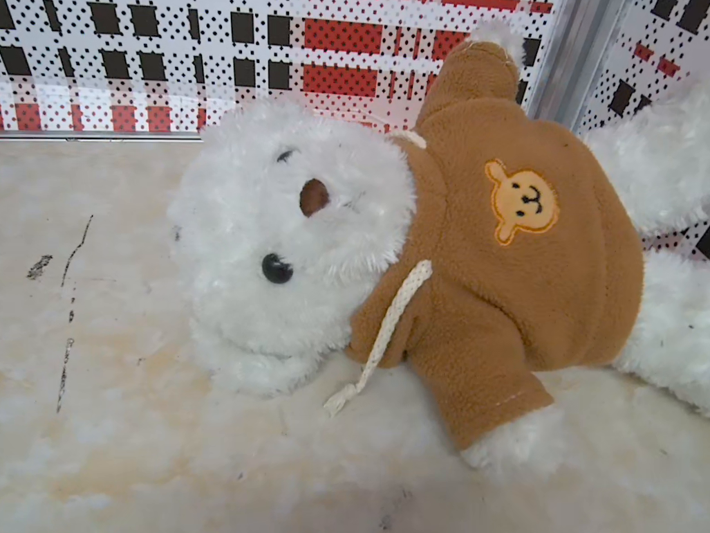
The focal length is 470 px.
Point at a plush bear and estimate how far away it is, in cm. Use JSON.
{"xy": [443, 246], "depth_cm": 20.4}
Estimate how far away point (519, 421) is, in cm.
19.0
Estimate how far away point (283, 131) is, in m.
0.219
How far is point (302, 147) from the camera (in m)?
0.207
